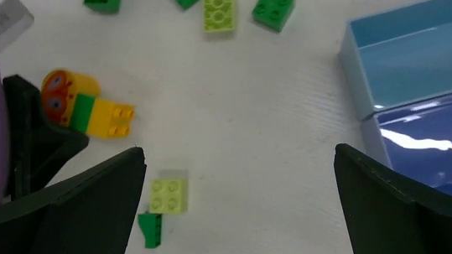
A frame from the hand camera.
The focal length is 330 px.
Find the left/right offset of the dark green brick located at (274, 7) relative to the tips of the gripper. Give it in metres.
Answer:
0.029 metres to the right
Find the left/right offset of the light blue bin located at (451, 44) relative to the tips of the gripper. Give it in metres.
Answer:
0.191 metres to the right
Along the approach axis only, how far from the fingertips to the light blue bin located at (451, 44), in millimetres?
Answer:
Around 158 millimetres
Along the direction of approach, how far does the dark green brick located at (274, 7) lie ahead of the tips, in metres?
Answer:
Around 0.202 metres
